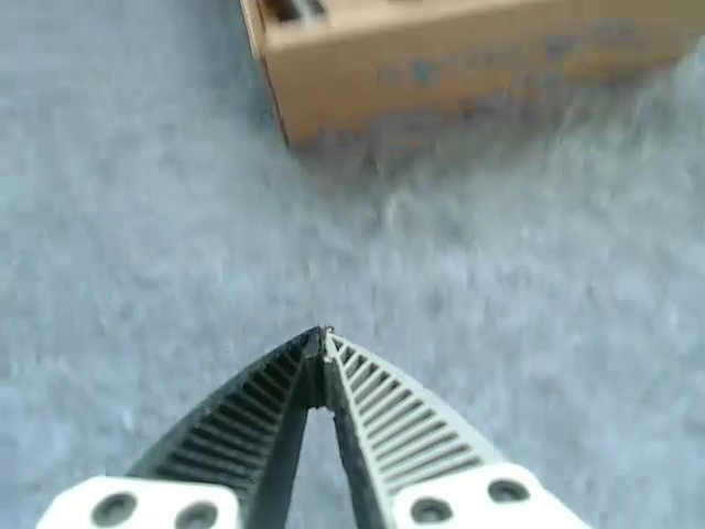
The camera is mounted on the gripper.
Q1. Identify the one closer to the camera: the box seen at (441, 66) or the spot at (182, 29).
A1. The box seen at (441, 66)

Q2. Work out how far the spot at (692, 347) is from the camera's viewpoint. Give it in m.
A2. Roughly 0.151 m

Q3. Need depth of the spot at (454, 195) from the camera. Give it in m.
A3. Roughly 0.171 m

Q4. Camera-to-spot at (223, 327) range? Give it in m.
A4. Roughly 0.160 m

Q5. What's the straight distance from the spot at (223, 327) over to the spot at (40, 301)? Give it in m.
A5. Roughly 0.063 m

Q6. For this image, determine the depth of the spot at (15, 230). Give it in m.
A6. Roughly 0.175 m

